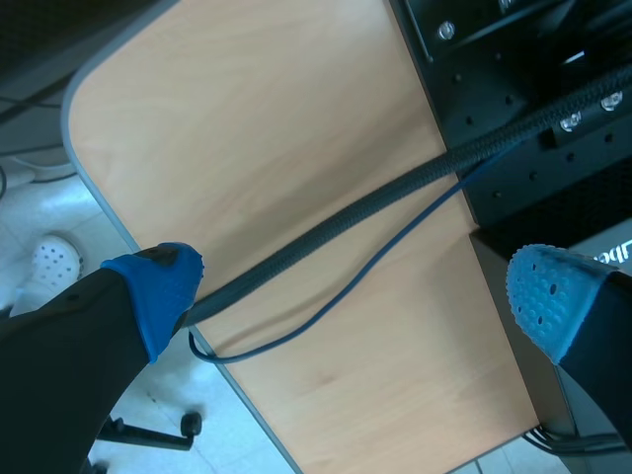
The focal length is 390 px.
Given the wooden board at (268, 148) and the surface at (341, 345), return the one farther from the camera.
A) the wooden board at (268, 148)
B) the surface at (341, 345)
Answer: B) the surface at (341, 345)
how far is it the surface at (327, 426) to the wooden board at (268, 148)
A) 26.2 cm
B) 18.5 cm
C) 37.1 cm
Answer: A) 26.2 cm
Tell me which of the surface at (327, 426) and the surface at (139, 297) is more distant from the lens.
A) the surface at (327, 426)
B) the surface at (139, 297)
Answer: A) the surface at (327, 426)
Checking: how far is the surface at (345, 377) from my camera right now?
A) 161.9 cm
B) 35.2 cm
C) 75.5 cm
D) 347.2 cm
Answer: B) 35.2 cm
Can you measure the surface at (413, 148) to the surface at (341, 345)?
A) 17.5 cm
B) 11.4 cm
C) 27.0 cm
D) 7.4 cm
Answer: A) 17.5 cm
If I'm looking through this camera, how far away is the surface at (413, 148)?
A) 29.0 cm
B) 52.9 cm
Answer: A) 29.0 cm
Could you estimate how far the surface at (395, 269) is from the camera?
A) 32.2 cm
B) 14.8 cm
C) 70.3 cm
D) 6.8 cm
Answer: A) 32.2 cm
